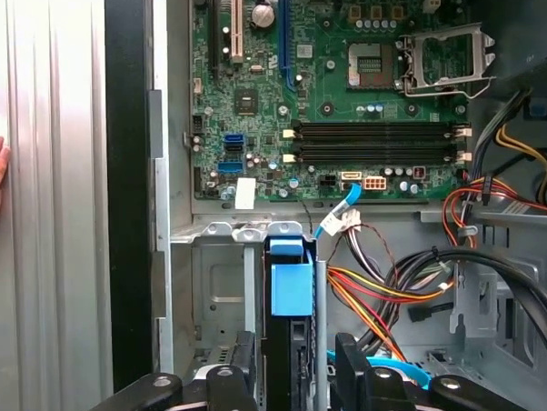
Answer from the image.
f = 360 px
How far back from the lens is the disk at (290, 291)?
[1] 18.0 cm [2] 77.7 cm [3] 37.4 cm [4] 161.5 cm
[1] 18.0 cm
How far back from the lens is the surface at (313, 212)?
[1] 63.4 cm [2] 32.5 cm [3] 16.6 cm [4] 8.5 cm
[2] 32.5 cm
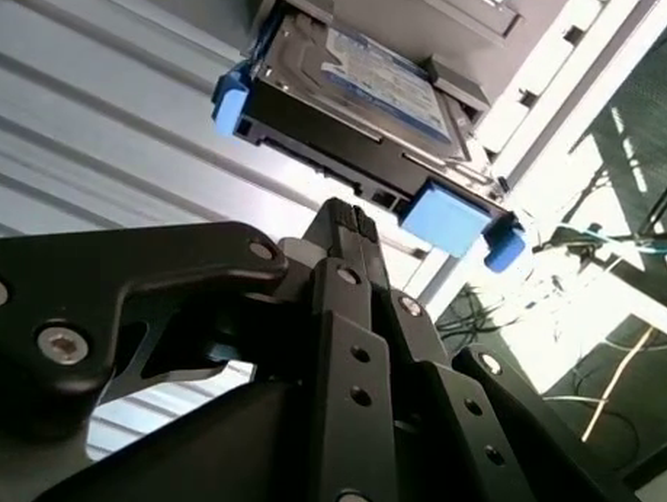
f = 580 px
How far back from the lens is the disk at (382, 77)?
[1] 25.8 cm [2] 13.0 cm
[1] 25.8 cm
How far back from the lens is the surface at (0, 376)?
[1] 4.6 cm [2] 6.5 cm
[2] 6.5 cm
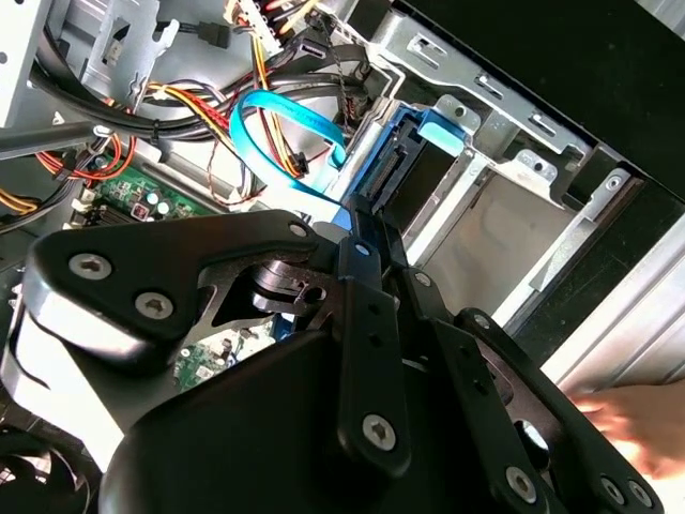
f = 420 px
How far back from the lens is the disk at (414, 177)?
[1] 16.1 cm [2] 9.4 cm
[1] 16.1 cm
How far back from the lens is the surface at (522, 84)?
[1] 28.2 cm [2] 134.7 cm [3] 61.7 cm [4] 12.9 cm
[4] 12.9 cm
